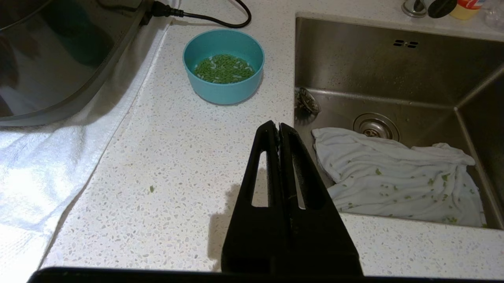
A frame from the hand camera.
How wide does the hand have to open to take the bowl?
10.7 centimeters

